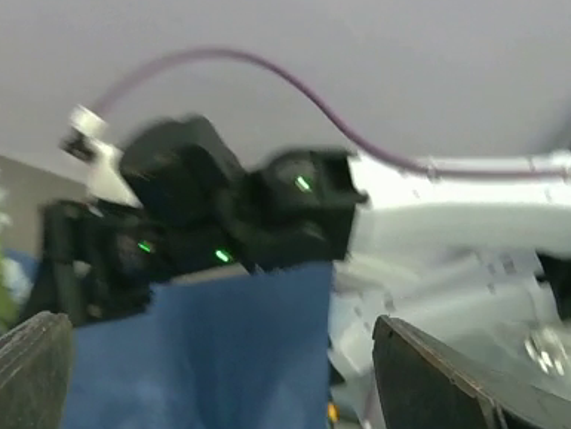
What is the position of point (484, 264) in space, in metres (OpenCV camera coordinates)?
(0.165, 0.043, 0.499)

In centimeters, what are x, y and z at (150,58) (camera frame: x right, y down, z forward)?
(-16.5, -18.8, 70.7)

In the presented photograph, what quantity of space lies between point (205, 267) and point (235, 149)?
15.11 inches

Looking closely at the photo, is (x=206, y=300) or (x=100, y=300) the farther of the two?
(x=206, y=300)

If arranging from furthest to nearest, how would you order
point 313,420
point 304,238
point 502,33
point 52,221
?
point 502,33 → point 313,420 → point 52,221 → point 304,238

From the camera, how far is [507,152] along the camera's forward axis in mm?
761

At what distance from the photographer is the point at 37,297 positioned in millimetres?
440

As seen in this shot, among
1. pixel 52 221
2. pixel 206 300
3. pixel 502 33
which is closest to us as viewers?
pixel 52 221

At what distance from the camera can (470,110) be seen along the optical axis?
728mm

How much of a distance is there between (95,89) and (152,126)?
386mm

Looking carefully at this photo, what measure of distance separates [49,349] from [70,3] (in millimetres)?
641

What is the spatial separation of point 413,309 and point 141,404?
282 millimetres

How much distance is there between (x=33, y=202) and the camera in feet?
2.360

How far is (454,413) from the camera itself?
0.097 meters

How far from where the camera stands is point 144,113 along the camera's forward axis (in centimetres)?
76.0

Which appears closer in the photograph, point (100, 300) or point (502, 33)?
point (100, 300)

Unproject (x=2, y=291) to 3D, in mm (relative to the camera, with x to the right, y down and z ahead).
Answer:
(-290, 78, 567)

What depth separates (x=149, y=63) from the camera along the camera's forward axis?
0.709m

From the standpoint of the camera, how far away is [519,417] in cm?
8.1

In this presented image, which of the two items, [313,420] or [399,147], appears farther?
[399,147]

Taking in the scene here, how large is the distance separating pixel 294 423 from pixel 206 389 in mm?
104

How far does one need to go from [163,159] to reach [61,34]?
42.1 cm

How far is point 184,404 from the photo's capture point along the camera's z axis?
22.34 inches
